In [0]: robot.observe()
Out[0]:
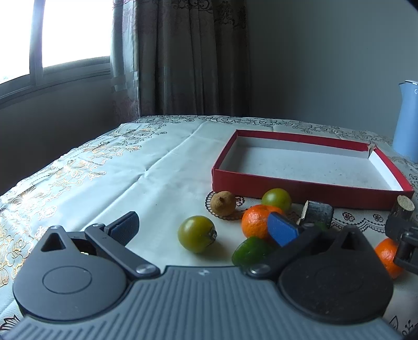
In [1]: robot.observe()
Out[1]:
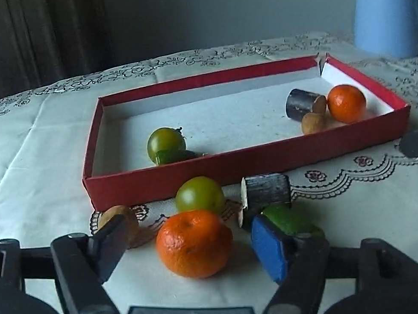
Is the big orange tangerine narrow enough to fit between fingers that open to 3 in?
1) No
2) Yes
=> 2) Yes
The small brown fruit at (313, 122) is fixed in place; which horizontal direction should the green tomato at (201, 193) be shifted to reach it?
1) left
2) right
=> 2) right
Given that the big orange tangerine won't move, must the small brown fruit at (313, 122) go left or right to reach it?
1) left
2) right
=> 1) left
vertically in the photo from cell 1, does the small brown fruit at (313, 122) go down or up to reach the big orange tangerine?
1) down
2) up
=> 1) down
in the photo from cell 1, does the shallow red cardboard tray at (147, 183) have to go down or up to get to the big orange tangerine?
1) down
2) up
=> 1) down
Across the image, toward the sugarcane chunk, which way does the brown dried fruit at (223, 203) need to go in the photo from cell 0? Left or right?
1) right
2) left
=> 1) right
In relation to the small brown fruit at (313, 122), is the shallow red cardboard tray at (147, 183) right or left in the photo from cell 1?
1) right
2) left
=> 2) left
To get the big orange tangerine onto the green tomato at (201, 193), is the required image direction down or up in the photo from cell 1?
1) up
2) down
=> 1) up
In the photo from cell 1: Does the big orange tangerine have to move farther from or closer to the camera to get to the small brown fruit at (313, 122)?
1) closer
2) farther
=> 2) farther
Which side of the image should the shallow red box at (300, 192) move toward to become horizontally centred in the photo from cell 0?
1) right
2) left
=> 2) left
